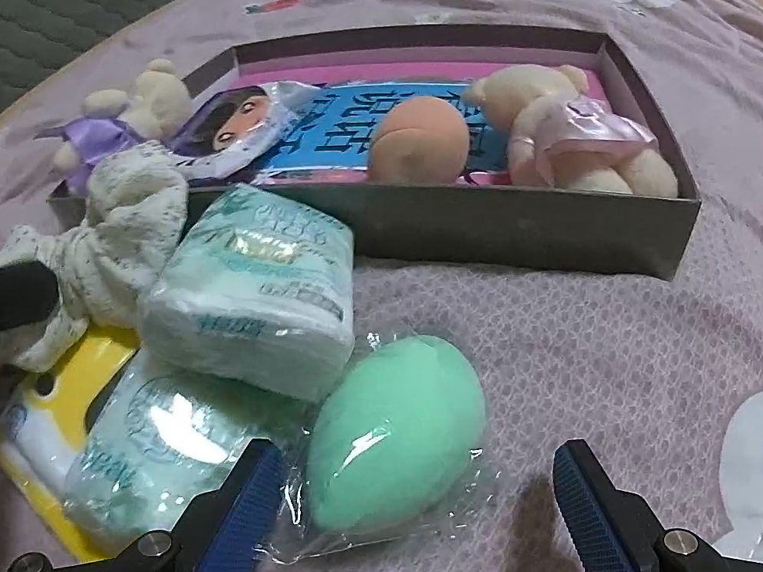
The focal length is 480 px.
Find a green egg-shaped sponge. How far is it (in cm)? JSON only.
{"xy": [398, 431], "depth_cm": 10.5}
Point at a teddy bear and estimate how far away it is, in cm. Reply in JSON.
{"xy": [115, 121], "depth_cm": 19.9}
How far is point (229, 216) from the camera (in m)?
0.125
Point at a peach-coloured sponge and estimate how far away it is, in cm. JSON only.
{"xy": [420, 142], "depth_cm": 16.6}
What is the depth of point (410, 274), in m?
0.167
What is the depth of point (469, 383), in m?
0.120
